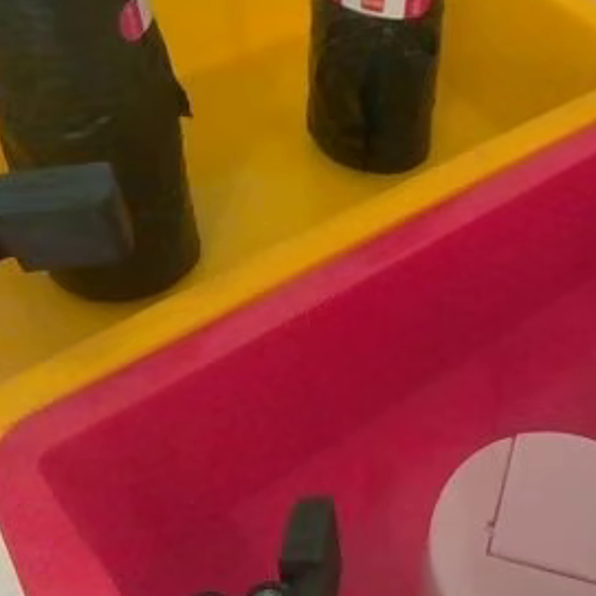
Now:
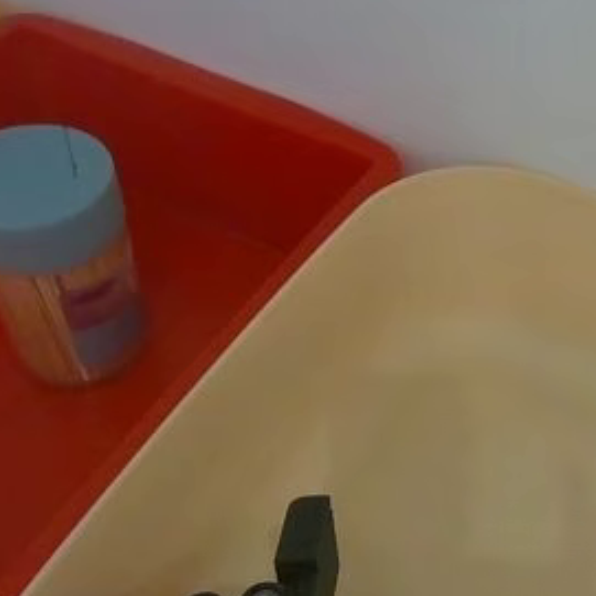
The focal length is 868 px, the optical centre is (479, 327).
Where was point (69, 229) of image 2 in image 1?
out of view
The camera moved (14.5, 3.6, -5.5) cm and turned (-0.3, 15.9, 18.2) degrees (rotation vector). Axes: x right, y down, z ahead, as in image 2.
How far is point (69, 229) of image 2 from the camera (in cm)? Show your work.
In image 1: out of view, so can't triangulate
Depth ≈ 25.3 cm
